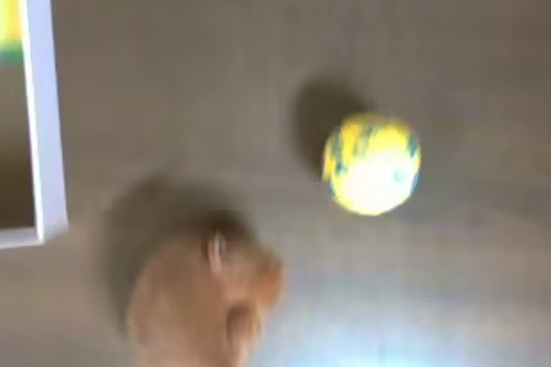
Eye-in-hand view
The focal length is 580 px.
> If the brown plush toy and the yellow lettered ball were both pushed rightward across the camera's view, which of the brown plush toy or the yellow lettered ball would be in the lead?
the yellow lettered ball
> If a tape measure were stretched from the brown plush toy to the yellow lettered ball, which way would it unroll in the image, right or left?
right
